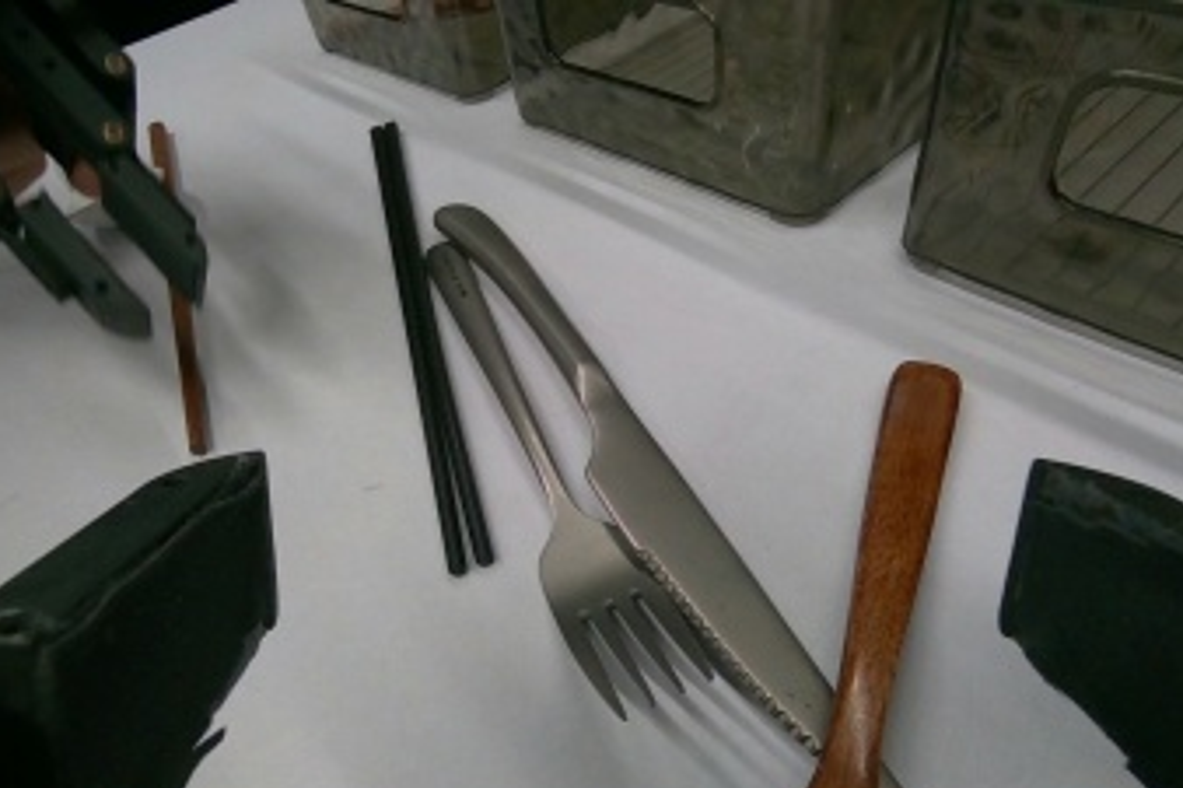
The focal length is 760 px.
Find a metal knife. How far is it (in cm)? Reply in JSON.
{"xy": [687, 551], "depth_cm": 16.7}
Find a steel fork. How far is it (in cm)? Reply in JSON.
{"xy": [603, 593], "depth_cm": 16.5}
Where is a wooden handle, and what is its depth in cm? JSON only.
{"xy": [862, 709], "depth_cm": 13.4}
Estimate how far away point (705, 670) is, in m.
0.150
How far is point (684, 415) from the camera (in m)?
0.199
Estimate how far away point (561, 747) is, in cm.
14.8
